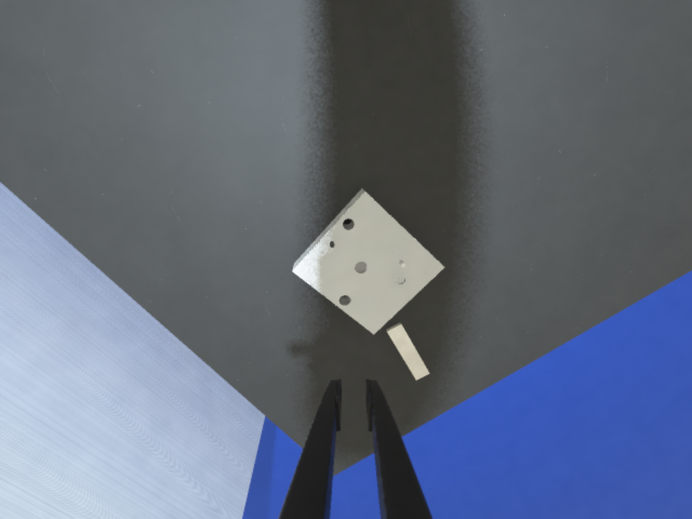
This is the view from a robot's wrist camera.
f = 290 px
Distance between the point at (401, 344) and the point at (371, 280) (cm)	13
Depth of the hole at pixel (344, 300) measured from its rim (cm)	2
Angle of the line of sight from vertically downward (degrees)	20
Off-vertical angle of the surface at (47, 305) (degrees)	0
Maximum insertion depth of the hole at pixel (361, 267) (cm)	1
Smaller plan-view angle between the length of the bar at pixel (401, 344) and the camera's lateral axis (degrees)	61
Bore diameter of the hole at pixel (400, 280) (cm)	1
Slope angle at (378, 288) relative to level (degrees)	0
